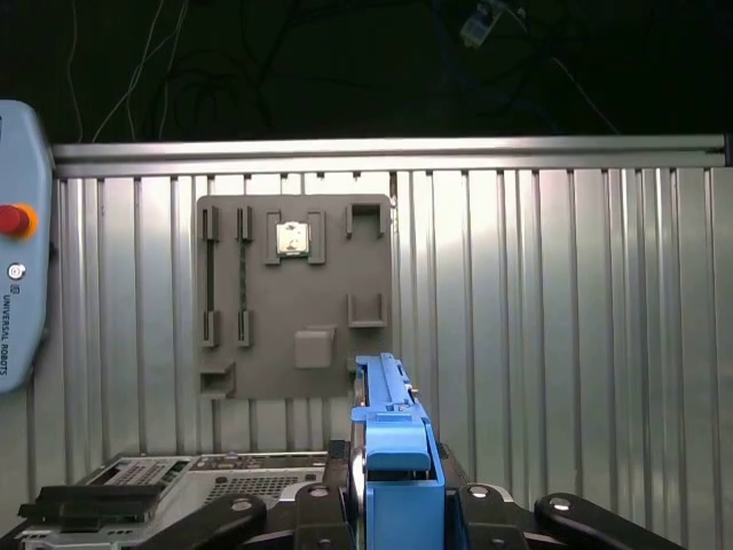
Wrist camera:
If the image were flipped left-to-right, on which side of the disk would the teach pendant be, left or right?
right
If a sheet were pulled sideways across the picture so it covered the teach pendant before the disk, which side would it come from, left or right?
left
Would the camera flash's light be weaker by the time it reached the disk than at the teach pendant?
no
